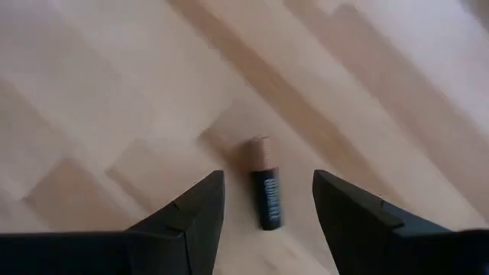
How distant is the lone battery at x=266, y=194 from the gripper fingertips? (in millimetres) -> 29 millimetres
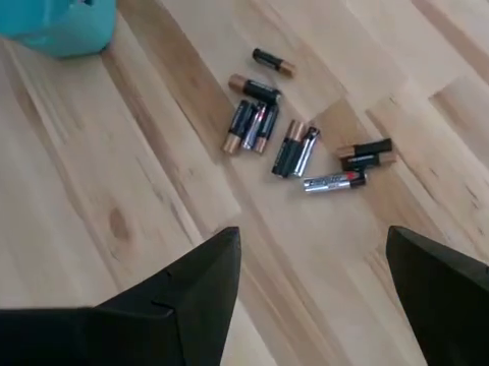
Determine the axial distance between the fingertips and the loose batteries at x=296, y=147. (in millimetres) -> 175 millimetres
